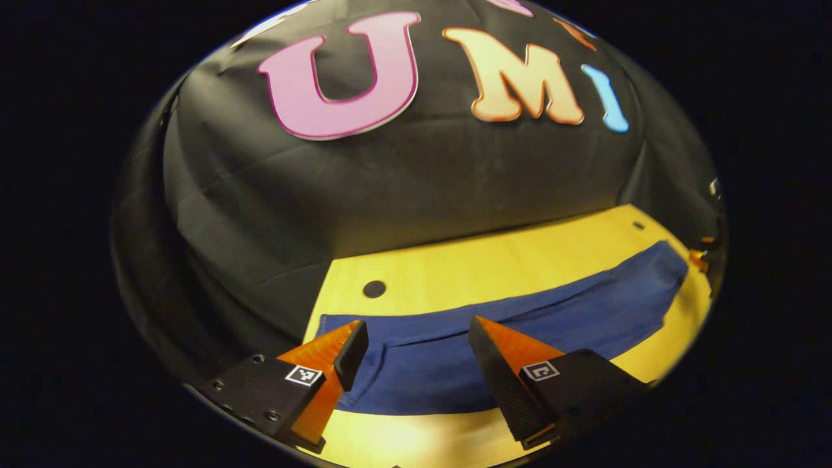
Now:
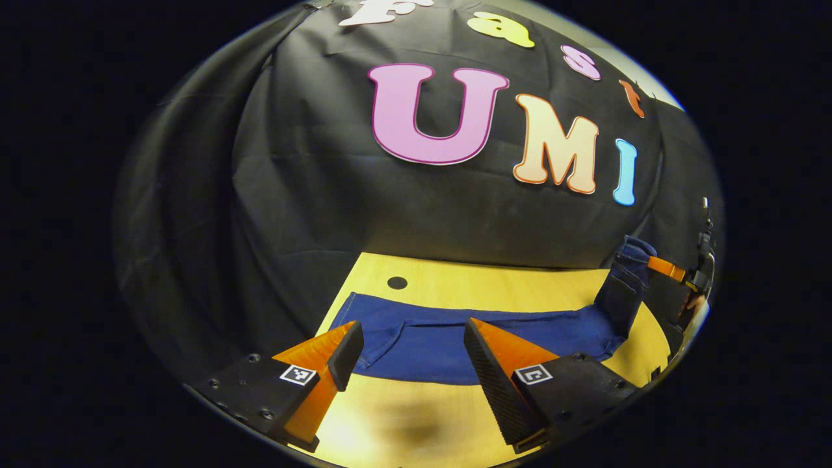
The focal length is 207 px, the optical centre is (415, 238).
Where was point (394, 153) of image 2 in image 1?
[310, 136]
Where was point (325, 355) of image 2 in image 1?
on the gripper
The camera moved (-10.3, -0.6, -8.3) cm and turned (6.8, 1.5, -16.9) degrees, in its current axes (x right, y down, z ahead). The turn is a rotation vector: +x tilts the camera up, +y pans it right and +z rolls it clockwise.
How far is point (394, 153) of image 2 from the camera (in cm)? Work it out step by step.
In image 1: (310, 136)
Lens distortion: too large to triangulate
Depth by eye ~ 45.3 cm
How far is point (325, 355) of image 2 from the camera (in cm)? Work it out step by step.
In image 1: it moves with the camera, so can't triangulate
Depth by eye ~ 9.2 cm
